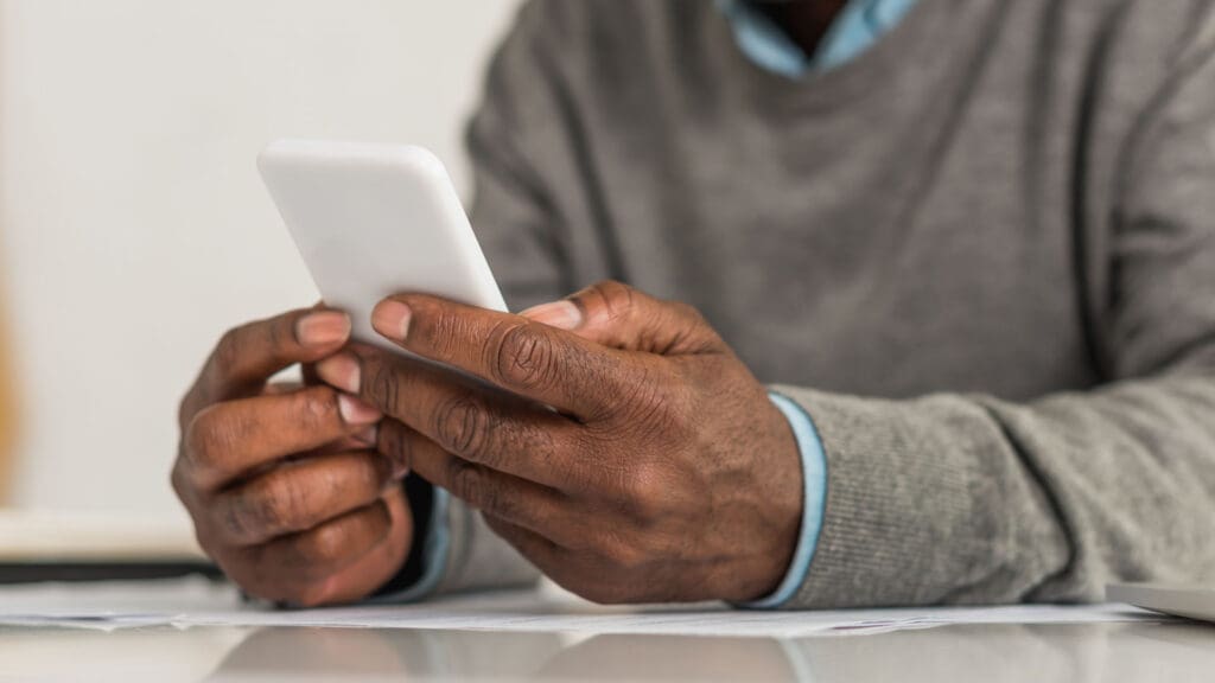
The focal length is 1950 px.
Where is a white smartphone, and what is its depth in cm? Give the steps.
Pixel: (376, 225)
Opposite edges: (262, 152), (503, 310)
Apparent size = √((503 - 262)² + (310 - 152)²) = 288 px
Real size ≈ 8.7 cm
Depth = focal length · real size / apparent size = 1950 · 8.7 / 288 = 58.9 cm
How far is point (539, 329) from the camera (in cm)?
57.5
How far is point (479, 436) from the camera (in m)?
0.601
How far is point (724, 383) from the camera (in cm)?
61.2
